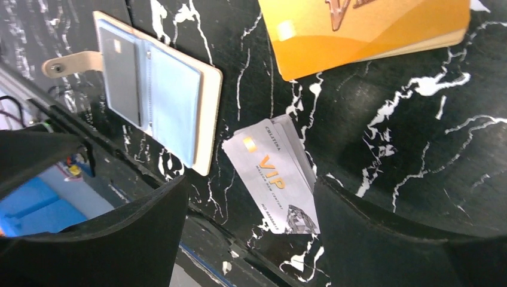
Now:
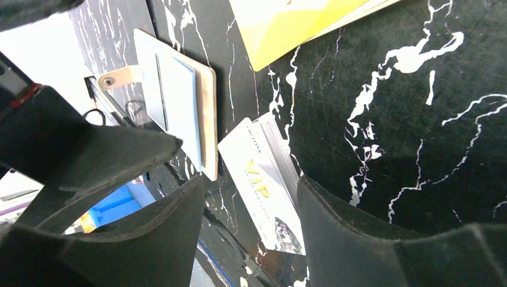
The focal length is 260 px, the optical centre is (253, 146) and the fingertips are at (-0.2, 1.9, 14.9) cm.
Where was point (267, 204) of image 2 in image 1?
[281, 195]
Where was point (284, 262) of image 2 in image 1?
[283, 241]
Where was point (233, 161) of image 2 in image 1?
[242, 158]
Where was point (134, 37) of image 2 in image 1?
[96, 20]
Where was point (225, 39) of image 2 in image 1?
[238, 43]
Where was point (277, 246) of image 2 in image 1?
[287, 229]
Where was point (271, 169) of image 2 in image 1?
[290, 165]
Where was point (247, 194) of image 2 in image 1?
[256, 186]
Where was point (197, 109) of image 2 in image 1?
[197, 108]
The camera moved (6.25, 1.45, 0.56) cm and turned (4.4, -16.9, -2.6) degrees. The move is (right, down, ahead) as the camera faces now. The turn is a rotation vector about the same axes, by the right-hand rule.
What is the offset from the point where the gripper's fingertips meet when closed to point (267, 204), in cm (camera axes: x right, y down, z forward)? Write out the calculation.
Match in image 1: (281, 195)
Lens distortion: small
Without the rotation = (281, 195) rotated by (-4.4, 16.9, 2.6) degrees = (362, 224)
Parallax in x = 362 - 267 = 95 px
Pixels from centre = 362 - 253 = 109 px
Depth = (focal length * move right - pixels from centre * move ahead) / parallax = (260 * 6.25 - 109 * 0.56) / 95 = (1625 - 61.04) / 95 = 1563.96 / 95 = 16.5 cm
Right of the camera = (x - centre x) * depth / focal length = (267 - 253) * 16.5 / 260 = 0.9 cm
Down from the camera = (y - centre y) * depth / focal length = (204 - 146) * 16.5 / 260 = 3.7 cm
Offset = (right, down, depth) - fingertips = (0.9, 3.7, 16.5) - (-0.2, 1.9, 14.9) = (1.1, 1.8, 1.6) cm
If I closed now, would that point be between the fingertips? no
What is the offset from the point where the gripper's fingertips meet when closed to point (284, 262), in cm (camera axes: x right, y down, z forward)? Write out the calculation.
Match in image 1: (283, 241)
Lens distortion: small
Without the rotation = (283, 241) rotated by (-4.4, 16.9, 2.6) degrees = (363, 277)
Parallax in x = 363 - 284 = 79 px
Pixels from centre = 363 - 253 = 110 px
Depth = (focal length * move right - pixels from centre * move ahead) / parallax = (260 * 6.25 - 110 * 0.56) / 79 = (1625 - 61.6) / 79 = 1563.4 / 79 = 19.8 cm
Right of the camera = (x - centre x) * depth / focal length = (284 - 253) * 19.8 / 260 = 2.4 cm
Down from the camera = (y - centre y) * depth / focal length = (262 - 146) * 19.8 / 260 = 8.8 cm
Offset = (right, down, depth) - fingertips = (2.4, 8.8, 19.8) - (-0.2, 1.9, 14.9) = (2.6, 6.9, 4.9) cm
If I closed now, would that point be between the fingertips? no
